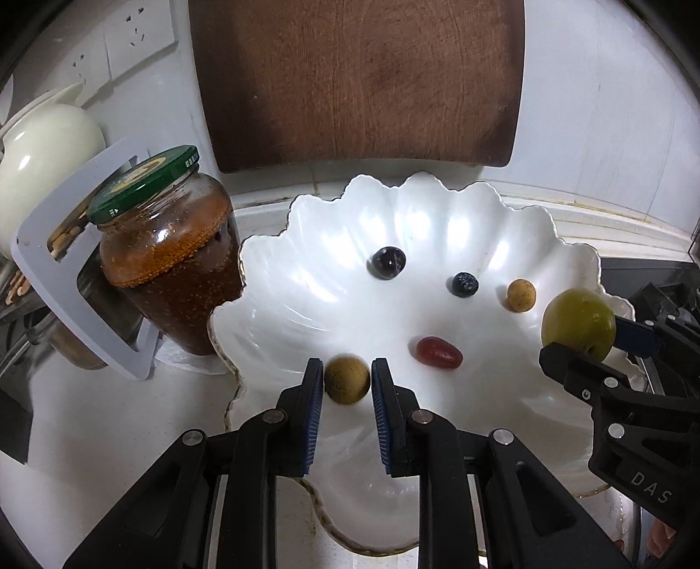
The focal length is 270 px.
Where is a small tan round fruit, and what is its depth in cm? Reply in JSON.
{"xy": [347, 380], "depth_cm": 10.8}
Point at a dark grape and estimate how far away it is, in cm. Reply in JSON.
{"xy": [389, 262], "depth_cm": 21.7}
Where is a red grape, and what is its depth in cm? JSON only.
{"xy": [439, 352], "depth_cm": 16.6}
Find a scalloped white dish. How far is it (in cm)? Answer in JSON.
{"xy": [280, 306], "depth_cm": 17.9}
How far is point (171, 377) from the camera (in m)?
0.187
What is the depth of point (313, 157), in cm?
20.3
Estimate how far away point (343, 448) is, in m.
0.130
